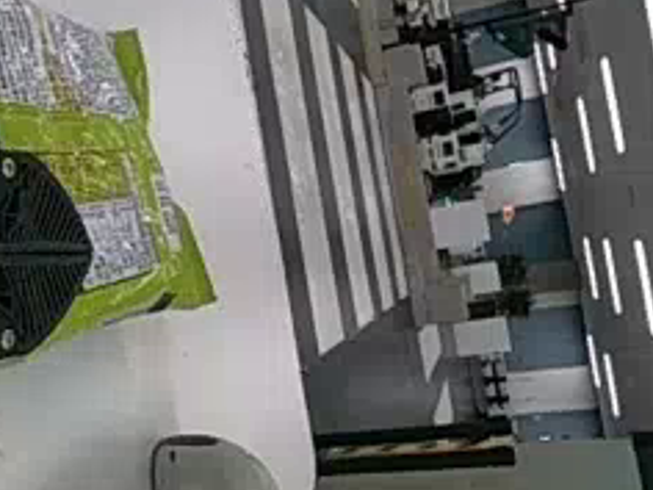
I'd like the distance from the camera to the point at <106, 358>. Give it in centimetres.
In this image, the depth of the point at <106, 358> is roughly 31.3 cm.
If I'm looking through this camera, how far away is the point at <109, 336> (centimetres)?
From the viewpoint of this photo, the point at <109, 336> is 32.0 cm away.
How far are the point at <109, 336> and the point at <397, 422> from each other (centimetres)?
The Euclidean distance from the point at <109, 336> to the point at <397, 422> measures 468.0 cm.
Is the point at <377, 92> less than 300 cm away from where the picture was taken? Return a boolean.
false
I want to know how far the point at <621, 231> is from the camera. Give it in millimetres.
Seen from the camera, the point at <621, 231> lies at a depth of 9090 mm.
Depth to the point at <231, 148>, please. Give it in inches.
The camera is separated from the point at <231, 148> by 20.8 in.
